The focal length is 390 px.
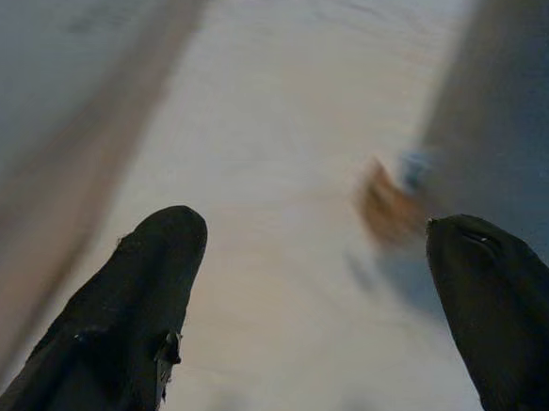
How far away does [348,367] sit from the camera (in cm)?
25.4

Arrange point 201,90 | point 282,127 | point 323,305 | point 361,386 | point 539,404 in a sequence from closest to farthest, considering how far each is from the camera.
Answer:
point 539,404, point 361,386, point 323,305, point 282,127, point 201,90

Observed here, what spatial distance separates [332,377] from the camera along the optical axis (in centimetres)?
25.1

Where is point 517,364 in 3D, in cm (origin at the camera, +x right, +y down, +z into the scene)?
(4.2, 2.8, 6.6)

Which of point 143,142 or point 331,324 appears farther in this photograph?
point 143,142

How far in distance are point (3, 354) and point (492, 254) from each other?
32.3 centimetres

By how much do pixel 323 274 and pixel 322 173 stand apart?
123 mm

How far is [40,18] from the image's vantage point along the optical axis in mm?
383

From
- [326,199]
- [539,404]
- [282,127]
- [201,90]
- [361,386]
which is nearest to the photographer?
[539,404]

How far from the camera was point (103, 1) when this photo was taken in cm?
49.0

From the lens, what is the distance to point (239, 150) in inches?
17.23

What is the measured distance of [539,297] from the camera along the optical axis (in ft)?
0.212

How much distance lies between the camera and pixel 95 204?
0.387 m

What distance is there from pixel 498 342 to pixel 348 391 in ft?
0.643

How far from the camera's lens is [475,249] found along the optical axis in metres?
0.080

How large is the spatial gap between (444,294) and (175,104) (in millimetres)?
497

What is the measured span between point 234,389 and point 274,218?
5.94 inches

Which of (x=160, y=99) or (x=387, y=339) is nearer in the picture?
(x=387, y=339)

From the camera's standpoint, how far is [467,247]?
8.2 cm

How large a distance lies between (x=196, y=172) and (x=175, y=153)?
48 millimetres

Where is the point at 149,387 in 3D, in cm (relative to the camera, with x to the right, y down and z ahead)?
(-2.3, 3.3, 7.1)

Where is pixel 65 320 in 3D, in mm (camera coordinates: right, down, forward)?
(-33, 18, 63)
